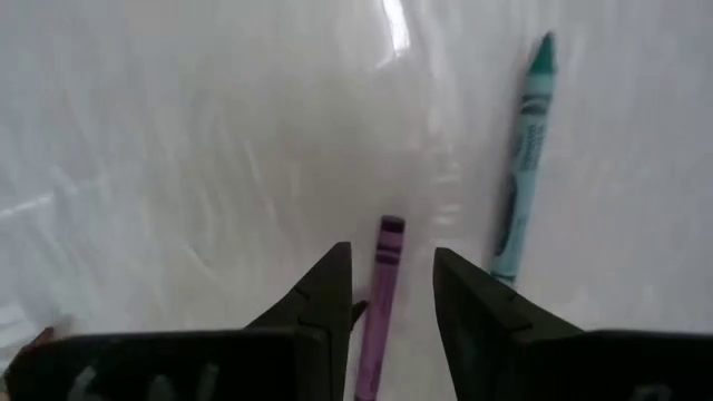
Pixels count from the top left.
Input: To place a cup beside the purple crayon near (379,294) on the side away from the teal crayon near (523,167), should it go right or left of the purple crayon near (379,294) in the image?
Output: Left.
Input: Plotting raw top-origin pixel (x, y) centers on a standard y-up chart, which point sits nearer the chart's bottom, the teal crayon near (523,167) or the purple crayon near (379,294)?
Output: The teal crayon.
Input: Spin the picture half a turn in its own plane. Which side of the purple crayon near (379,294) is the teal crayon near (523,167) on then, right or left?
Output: Left.
